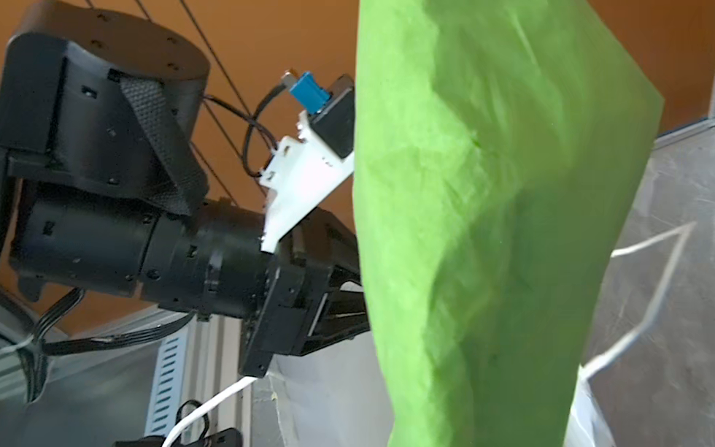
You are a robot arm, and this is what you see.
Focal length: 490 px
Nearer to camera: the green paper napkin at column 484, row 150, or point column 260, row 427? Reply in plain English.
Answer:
That's the green paper napkin at column 484, row 150.
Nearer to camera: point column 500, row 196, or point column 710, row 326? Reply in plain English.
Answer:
That's point column 500, row 196.
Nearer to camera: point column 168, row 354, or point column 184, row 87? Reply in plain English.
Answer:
That's point column 184, row 87.
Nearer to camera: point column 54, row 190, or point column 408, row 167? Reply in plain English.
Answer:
That's point column 408, row 167.
